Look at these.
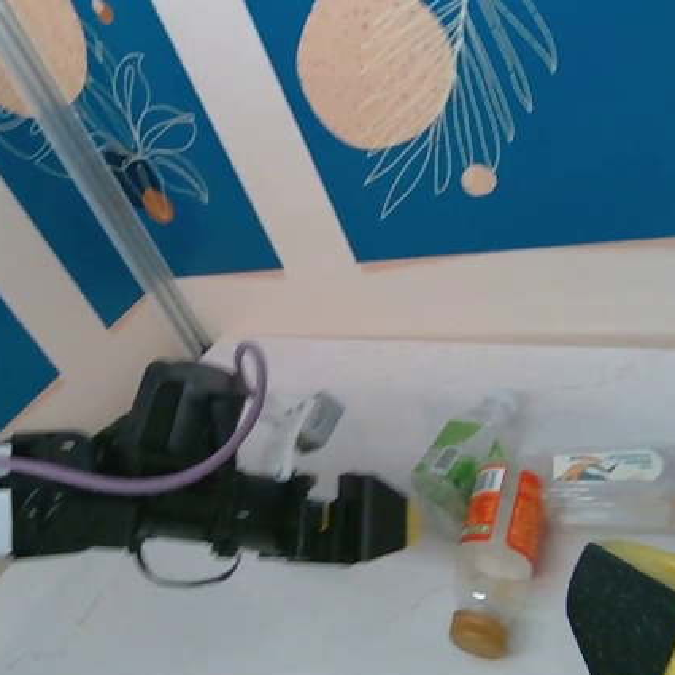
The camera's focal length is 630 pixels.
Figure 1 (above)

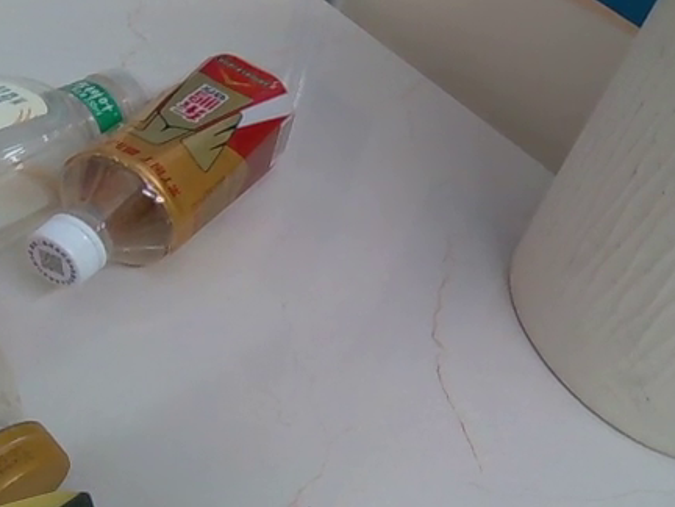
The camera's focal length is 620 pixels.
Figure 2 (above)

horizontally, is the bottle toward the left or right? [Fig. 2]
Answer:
left
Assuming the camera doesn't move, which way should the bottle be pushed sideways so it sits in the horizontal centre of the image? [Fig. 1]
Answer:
left
